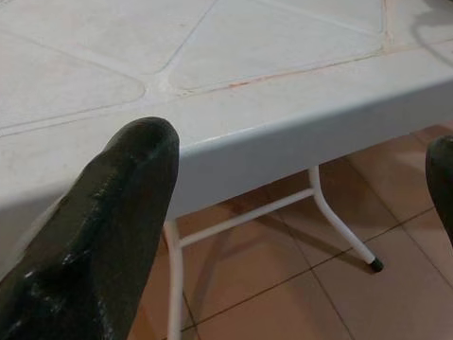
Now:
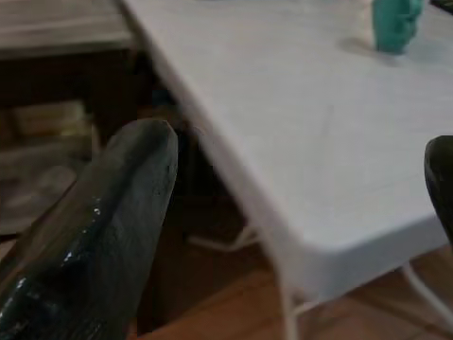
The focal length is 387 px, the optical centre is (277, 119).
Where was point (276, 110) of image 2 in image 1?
out of view
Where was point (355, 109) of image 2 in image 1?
[62, 5]
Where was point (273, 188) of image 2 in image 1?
out of view
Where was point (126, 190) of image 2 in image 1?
on the gripper
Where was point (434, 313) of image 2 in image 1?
[349, 240]
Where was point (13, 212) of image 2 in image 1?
out of view
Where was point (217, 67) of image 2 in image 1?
out of view
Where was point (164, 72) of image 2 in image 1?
out of view
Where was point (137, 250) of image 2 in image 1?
on the gripper
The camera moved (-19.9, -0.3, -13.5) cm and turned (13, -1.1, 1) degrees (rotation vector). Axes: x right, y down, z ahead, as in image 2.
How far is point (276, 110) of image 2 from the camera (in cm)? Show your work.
In image 1: out of view, so can't triangulate
Depth: about 36.0 cm
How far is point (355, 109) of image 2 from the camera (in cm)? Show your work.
In image 1: (62, 5)
Lens distortion: small
Corrected for the turn = (62, 5) rotated by (-13, 1.1, -1) degrees = (78, 100)
Shift in x = 78 - 355 = -277 px
Pixels from centre = 78 - 277 = -199 px
Depth = (focal length * move right - pixels from centre * move ahead) / shift = (387 * (-19.9) - (-199) * (-13.5)) / (-277) = (-7701.3 - 2686.5) / (-277) = -10387.8 / (-277) = 37.5 cm
